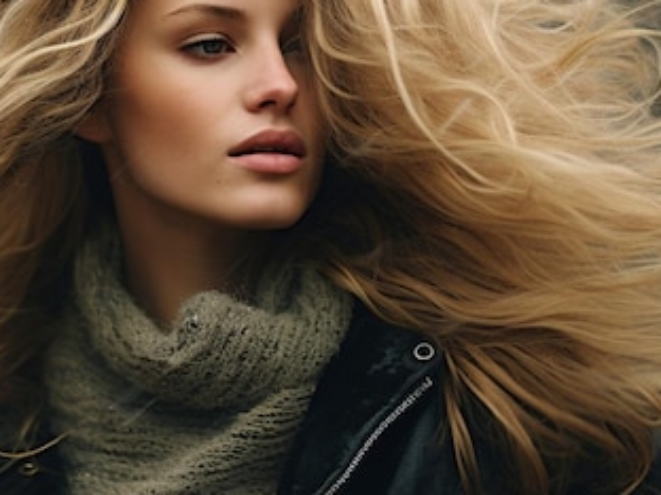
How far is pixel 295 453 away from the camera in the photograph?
1823 millimetres

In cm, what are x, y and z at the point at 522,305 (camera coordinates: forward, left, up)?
(191, -29, -9)

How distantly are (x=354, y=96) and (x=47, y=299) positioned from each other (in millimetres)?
732

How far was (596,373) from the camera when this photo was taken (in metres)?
1.87

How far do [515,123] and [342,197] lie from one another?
0.31m

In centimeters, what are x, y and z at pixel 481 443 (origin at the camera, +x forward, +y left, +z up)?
(185, -22, -28)

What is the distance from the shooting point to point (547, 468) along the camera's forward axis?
1.84m

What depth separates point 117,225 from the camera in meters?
2.13

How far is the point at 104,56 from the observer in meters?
1.89

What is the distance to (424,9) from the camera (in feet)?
6.49

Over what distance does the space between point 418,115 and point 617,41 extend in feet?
1.54

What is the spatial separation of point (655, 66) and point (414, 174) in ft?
2.00

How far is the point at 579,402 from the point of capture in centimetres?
185

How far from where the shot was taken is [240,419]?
6.09 ft

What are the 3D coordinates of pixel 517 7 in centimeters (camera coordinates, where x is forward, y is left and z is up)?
(205, -30, 39)

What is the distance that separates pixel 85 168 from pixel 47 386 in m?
0.39

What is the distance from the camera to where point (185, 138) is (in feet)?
5.94

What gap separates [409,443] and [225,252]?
16.8 inches
